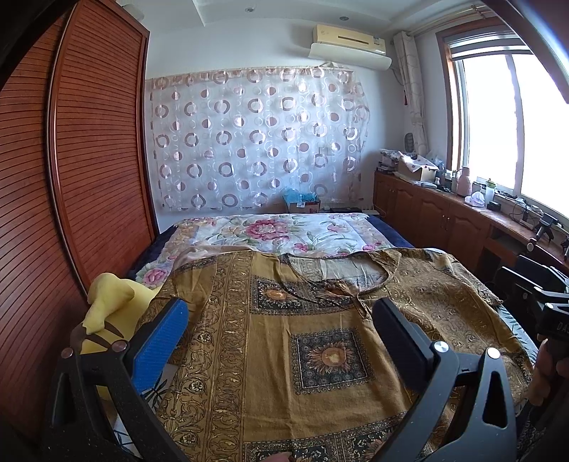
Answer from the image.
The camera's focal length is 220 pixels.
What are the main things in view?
Bed, wardrobe, curtains, air conditioner, window, wooden cabinets, yellow plush toy, black gripper
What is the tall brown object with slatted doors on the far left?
It is a wooden wardrobe with slatted doors.
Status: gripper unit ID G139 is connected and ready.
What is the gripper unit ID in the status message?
G139
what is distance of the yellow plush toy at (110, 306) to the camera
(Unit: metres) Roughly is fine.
about 0.4 m
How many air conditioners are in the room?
One
